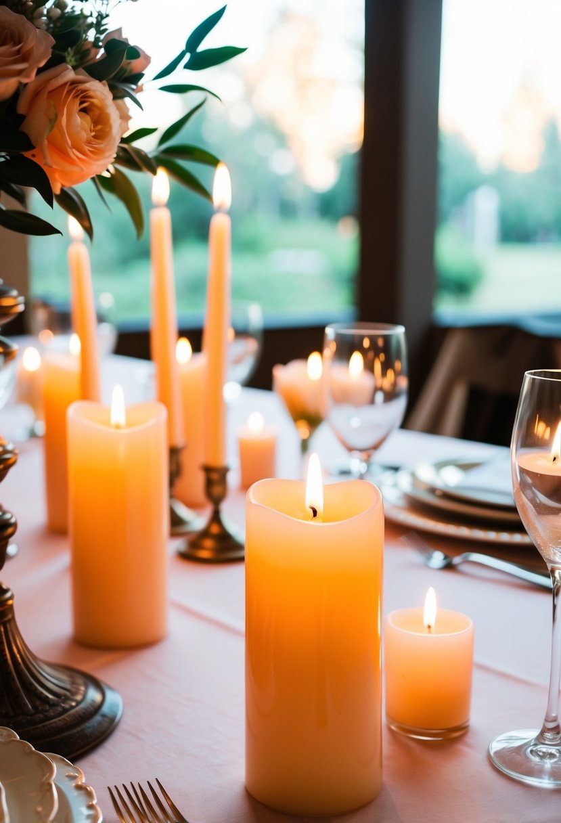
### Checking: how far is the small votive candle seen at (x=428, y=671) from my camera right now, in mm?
That's 833 mm.

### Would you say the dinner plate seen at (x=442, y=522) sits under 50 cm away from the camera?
no

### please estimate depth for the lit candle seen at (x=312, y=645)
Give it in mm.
761 mm or so.

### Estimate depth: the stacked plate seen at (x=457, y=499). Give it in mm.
About 1125 mm.

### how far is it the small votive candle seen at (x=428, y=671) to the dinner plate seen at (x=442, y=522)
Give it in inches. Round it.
Close to 12 in.

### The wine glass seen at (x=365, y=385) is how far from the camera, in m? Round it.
About 1.11 m.

